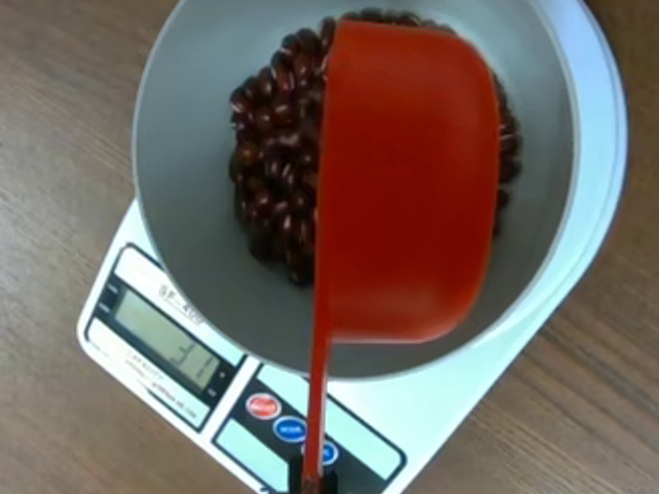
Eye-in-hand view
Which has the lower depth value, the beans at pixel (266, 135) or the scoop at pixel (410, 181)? The scoop
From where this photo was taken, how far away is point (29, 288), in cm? About 31.0 centimetres
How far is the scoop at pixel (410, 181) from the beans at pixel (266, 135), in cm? About 11.9 centimetres
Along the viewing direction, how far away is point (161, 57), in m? About 0.182 metres
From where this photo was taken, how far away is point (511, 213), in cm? About 19.2 centimetres
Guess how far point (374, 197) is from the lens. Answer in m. About 0.099 metres
